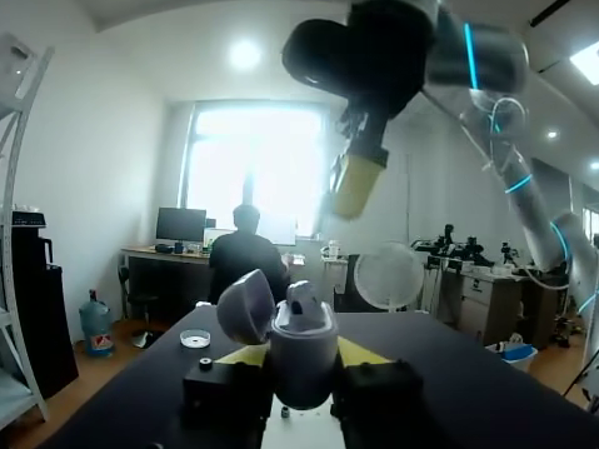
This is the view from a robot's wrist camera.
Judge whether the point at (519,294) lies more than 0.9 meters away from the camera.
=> Yes.
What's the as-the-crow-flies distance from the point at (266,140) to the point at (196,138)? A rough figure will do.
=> 0.9 meters.
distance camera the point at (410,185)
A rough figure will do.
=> 3.0 meters.
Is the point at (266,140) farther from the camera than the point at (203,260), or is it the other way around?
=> The point at (266,140).
